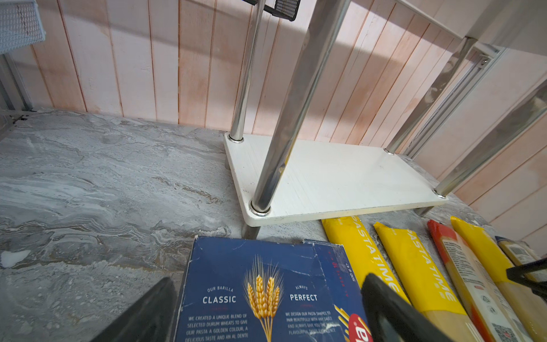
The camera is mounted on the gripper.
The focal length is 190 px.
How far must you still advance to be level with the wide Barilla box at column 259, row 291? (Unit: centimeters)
Roughly 4.7 centimeters ahead of the tips.

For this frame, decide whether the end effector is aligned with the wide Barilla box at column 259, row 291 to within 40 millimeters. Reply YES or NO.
NO

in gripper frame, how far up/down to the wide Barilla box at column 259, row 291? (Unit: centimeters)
Go 7.8 centimeters down.

